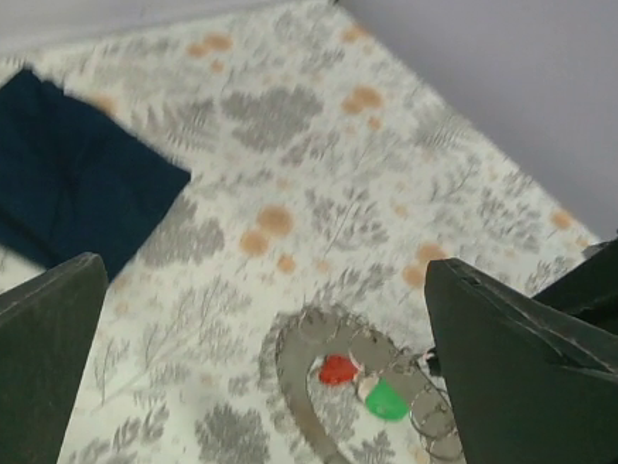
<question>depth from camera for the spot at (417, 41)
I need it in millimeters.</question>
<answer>From where the picture was taken, the spot at (417, 41) is about 868 mm away.</answer>
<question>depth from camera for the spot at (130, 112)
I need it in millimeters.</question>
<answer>From where the picture was taken, the spot at (130, 112) is about 608 mm away.</answer>
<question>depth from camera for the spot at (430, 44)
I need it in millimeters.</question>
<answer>From where the picture was taken, the spot at (430, 44) is about 854 mm away.</answer>
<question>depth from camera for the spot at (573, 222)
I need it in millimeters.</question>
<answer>From where the picture was taken, the spot at (573, 222) is about 742 mm away.</answer>
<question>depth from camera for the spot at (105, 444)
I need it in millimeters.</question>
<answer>From where the picture was taken, the spot at (105, 444) is about 405 mm away.</answer>
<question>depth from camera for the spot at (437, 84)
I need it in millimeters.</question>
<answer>From where the picture was taken, the spot at (437, 84) is about 873 mm away.</answer>
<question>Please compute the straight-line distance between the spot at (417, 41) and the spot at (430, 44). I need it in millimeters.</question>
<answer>The segment joining the spot at (417, 41) and the spot at (430, 44) has a length of 24 mm.</answer>
